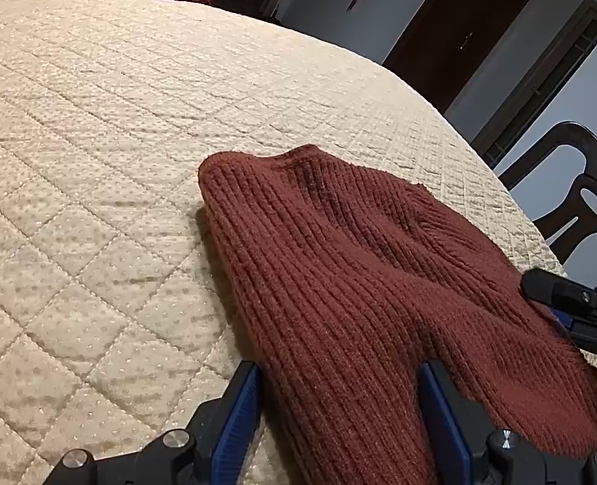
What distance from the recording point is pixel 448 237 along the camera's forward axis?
0.603ft

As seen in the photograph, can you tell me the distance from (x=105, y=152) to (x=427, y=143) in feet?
1.113

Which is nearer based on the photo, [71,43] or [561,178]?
[71,43]

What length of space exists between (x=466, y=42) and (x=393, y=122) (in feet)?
8.742

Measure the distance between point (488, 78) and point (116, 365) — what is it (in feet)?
9.874

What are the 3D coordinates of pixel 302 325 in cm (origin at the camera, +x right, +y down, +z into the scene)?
(0.1, 2.7, 11.5)

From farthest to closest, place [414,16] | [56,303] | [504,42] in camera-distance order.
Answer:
[504,42], [414,16], [56,303]

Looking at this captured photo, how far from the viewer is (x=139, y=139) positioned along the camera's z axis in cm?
18.7

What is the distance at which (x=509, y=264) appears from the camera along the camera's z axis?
194 millimetres

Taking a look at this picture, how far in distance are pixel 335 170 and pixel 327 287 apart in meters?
0.077

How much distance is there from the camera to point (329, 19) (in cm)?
238.2

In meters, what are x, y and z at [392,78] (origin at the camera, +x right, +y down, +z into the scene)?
(0.154, -0.285, 0.561)

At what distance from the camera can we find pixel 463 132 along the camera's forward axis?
263.0 centimetres

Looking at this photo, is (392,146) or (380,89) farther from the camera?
(380,89)

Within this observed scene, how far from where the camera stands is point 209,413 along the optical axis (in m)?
0.088

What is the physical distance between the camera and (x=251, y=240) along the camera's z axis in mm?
139

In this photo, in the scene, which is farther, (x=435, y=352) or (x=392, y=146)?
(x=392, y=146)

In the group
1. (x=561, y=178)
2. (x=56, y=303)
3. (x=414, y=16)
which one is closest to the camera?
(x=56, y=303)

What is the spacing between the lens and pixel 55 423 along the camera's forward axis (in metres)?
0.082

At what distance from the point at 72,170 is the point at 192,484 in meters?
0.153

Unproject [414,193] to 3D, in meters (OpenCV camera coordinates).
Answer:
(0.066, -0.028, 0.197)

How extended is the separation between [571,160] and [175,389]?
0.988 metres

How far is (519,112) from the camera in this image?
224.4cm
